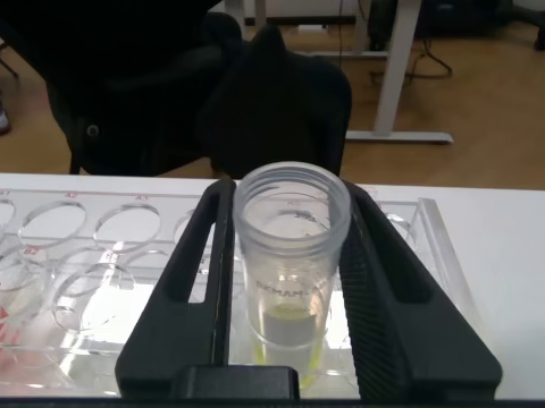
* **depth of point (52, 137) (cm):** 168.6
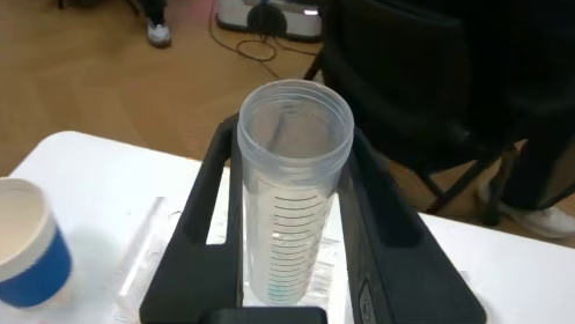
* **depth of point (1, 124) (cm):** 134.0
